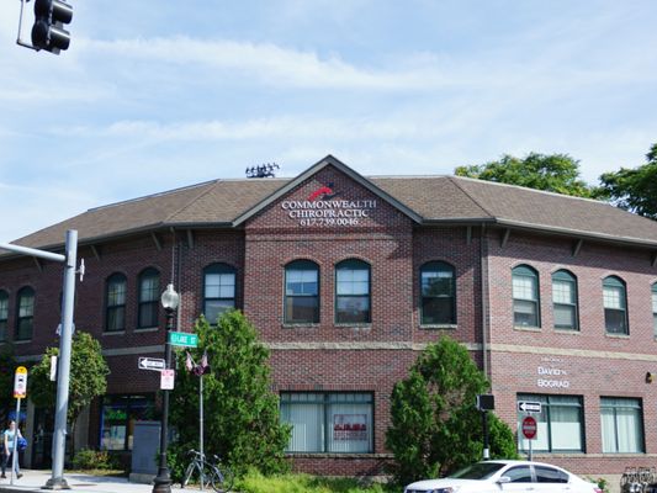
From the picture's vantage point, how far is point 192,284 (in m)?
27.4

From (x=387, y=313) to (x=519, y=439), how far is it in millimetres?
5488

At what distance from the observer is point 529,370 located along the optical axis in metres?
26.9

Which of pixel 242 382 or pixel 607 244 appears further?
pixel 607 244

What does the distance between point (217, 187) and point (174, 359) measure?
6.99 metres

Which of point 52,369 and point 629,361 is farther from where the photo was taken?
point 629,361

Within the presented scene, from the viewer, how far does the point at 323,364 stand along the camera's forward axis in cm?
2627

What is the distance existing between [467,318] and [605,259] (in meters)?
5.86

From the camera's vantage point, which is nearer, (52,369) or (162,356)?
(52,369)

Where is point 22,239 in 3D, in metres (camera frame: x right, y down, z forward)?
(-12.02, -0.27, 34.88)

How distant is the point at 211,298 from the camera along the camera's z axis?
27393mm

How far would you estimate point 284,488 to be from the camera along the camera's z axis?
21438 millimetres

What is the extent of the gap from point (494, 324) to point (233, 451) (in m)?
8.70

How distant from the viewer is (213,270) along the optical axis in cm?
2755

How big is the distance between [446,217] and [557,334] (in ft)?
17.4

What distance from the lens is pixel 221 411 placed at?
2344 cm

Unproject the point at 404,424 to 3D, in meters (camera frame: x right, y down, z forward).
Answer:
(2.03, 4.73, 23.53)

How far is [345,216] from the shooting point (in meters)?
26.9

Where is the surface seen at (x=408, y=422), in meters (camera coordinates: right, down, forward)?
(2.11, 4.64, 23.40)

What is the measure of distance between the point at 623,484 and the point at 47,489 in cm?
1714

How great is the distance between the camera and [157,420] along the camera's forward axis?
25.7 metres
